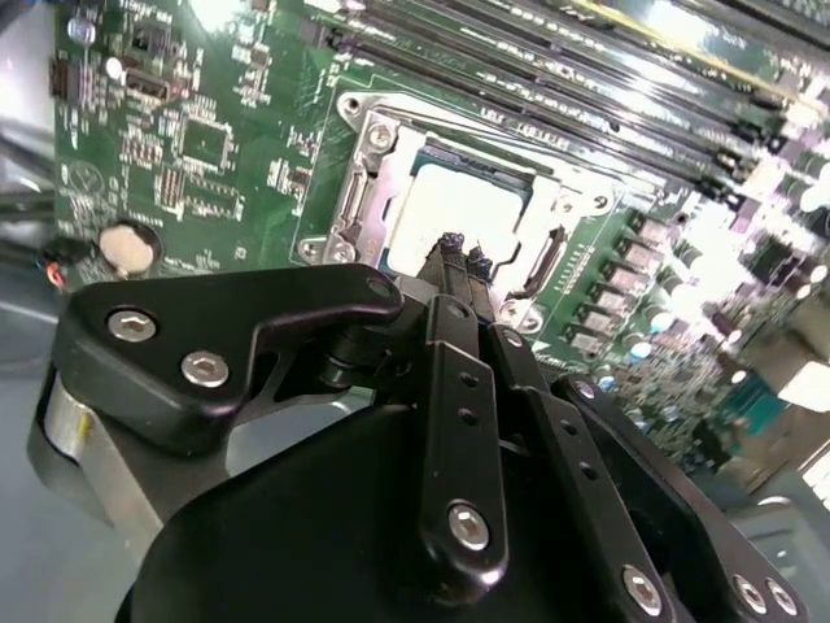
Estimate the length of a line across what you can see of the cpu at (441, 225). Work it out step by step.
True span ≈ 4.3 cm
Endpoints: (399, 212), (513, 247)
Apparent span = √((513 − 399)² + (247 − 212)²) = 119 px
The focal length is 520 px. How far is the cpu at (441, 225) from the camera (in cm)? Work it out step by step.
Depth = focal length × true span ÷ apparent span = 520 × 4.3 ÷ 119 = 18.8 cm
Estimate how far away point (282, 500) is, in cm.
6.3
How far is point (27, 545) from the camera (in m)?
0.161
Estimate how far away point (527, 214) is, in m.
0.182
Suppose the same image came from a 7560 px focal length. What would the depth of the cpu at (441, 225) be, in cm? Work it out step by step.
Depth = focal length × true span ÷ apparent span = 7560 × 4.3 ÷ 119 = 273.2 cm
